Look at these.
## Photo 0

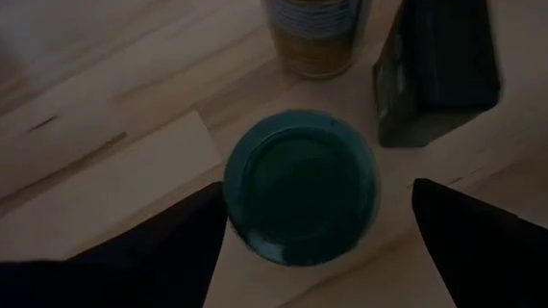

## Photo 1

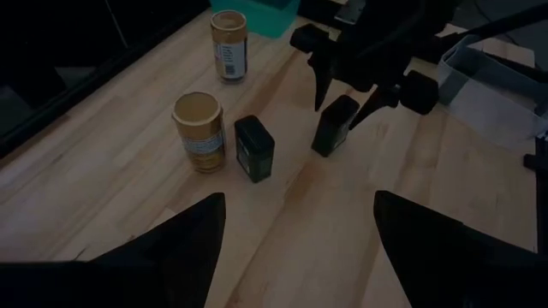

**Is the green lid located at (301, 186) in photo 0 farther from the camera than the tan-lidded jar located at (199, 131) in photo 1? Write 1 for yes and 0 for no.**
0

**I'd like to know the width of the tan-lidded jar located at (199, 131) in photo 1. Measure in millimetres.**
56 mm.

